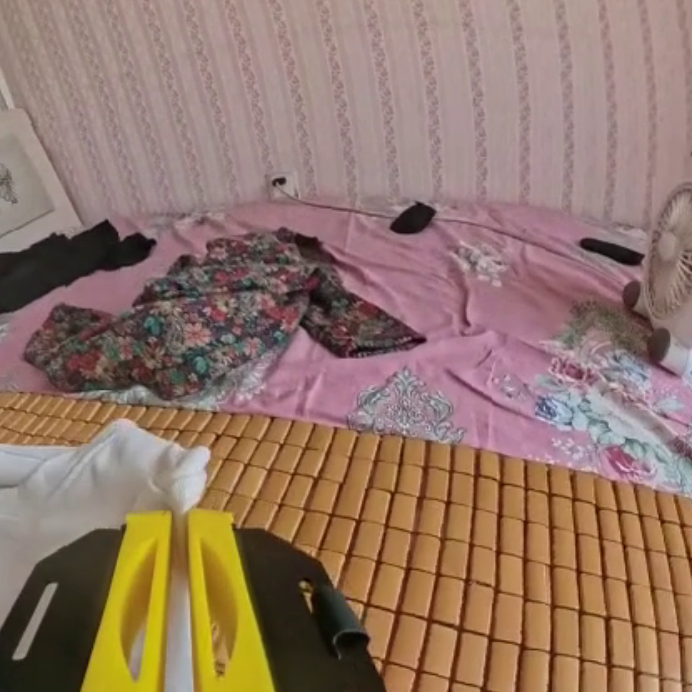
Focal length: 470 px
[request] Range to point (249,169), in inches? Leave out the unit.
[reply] 62
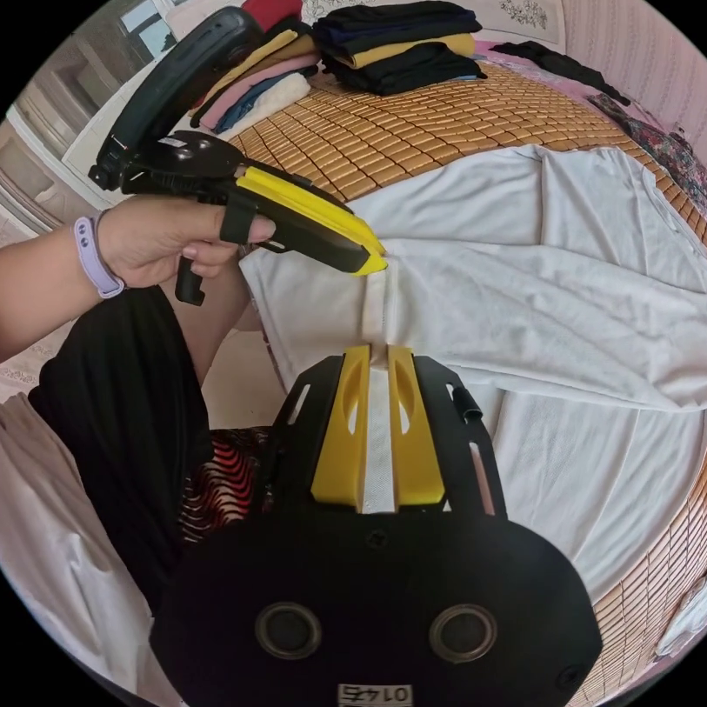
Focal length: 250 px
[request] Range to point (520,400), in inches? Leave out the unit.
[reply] 6
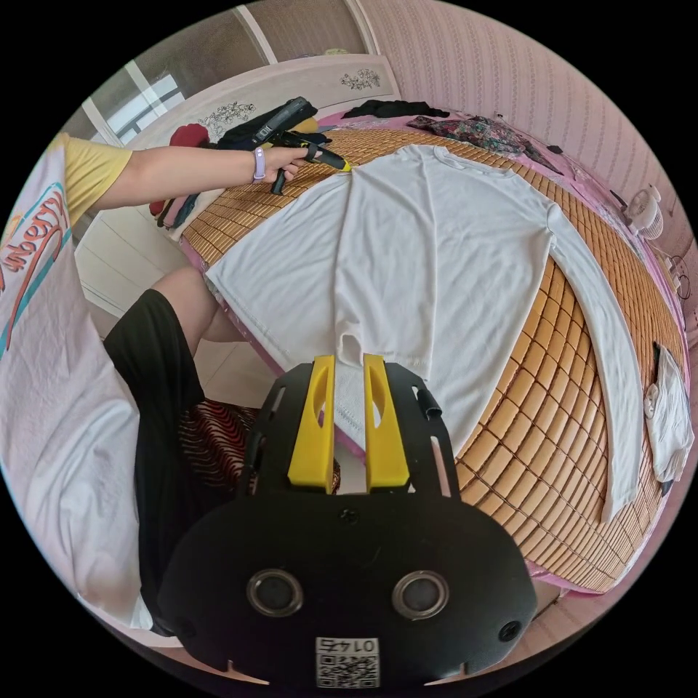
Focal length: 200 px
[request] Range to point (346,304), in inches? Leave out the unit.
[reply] 10
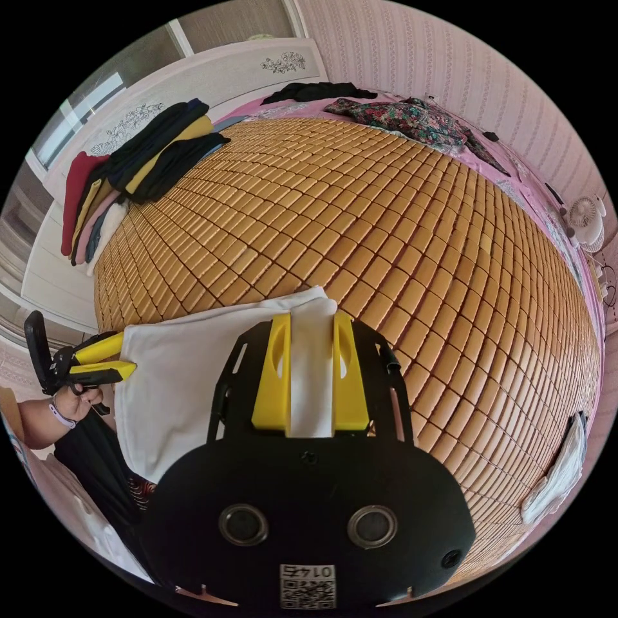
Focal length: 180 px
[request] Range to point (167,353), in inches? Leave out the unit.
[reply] 7
